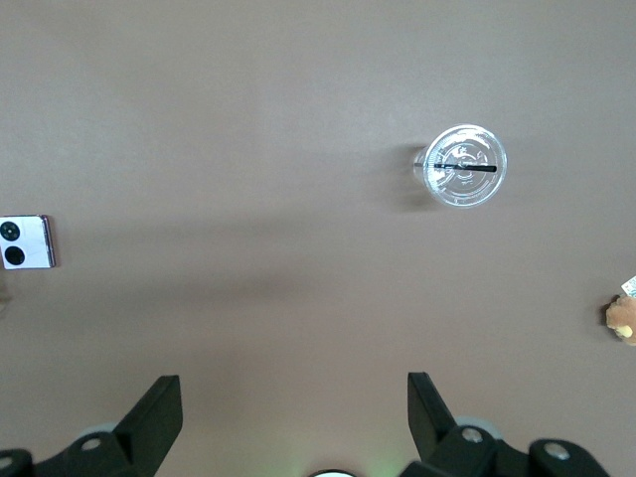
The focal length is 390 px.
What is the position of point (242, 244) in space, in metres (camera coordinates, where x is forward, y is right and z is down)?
(0.617, -0.124, 0.008)

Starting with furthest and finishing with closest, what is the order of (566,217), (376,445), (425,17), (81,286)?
(376,445)
(81,286)
(566,217)
(425,17)

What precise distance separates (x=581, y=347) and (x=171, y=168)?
2.402 feet

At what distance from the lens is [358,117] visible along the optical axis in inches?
22.62

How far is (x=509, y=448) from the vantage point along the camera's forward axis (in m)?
0.104

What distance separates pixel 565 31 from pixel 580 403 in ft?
1.978

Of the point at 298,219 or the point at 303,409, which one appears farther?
the point at 303,409

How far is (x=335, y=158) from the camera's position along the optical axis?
23.13 inches

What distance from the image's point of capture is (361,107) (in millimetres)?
572

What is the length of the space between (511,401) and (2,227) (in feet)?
2.907

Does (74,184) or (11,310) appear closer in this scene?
(74,184)

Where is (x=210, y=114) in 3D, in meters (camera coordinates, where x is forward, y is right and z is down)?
(0.578, -0.166, -0.189)

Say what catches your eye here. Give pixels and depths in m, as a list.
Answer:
- phone (25,243): 0.604 m

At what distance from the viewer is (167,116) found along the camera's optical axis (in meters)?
0.580

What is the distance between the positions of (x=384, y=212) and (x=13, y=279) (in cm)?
62.3

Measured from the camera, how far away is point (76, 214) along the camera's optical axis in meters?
0.612

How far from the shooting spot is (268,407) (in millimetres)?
674

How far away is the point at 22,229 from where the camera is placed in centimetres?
60.0
